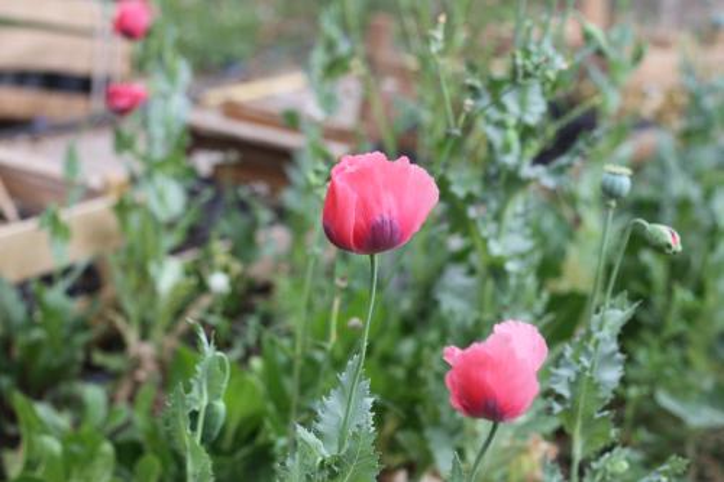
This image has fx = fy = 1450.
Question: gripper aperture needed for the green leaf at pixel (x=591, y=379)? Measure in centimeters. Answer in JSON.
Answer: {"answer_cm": 4.9}

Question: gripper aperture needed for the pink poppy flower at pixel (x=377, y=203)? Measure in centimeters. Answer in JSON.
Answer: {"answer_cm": 7.0}

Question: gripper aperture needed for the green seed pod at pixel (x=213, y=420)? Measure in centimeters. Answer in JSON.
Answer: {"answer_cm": 1.3}

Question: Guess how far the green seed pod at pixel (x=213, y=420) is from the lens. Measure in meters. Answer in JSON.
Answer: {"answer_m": 1.011}

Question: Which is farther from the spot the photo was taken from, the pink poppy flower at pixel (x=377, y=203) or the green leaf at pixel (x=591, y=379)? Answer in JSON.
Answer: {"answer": "green leaf"}

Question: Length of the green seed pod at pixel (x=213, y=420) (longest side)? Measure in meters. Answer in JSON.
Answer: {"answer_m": 0.032}

